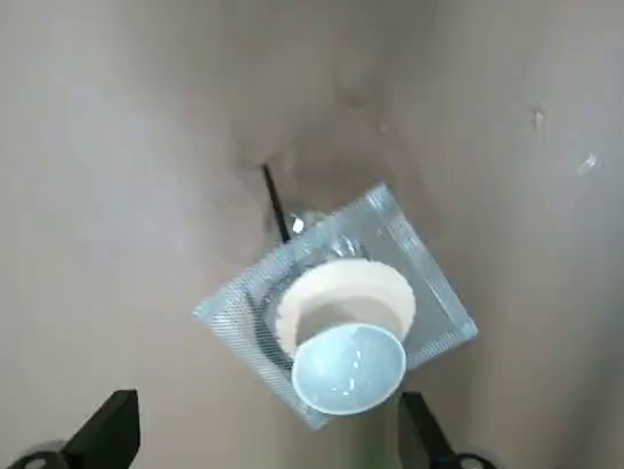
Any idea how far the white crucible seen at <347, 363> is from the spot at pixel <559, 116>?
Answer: 279 mm
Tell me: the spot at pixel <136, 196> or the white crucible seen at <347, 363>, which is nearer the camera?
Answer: the white crucible seen at <347, 363>
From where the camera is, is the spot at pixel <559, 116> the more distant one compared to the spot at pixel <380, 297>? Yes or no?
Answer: yes
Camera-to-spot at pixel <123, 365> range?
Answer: 402 mm
